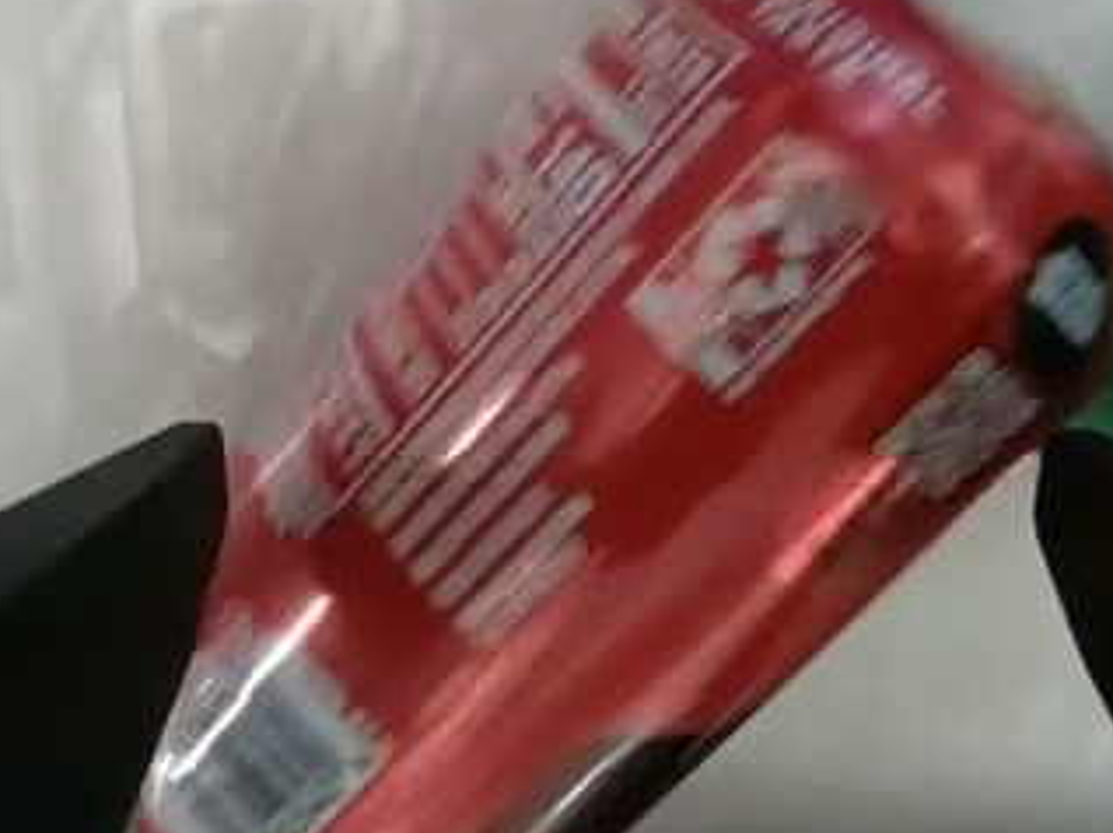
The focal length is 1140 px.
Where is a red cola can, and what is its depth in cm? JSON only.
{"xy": [743, 323], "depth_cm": 9.3}
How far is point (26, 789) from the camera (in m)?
0.074
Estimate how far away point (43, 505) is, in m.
0.086
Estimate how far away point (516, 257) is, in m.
0.102
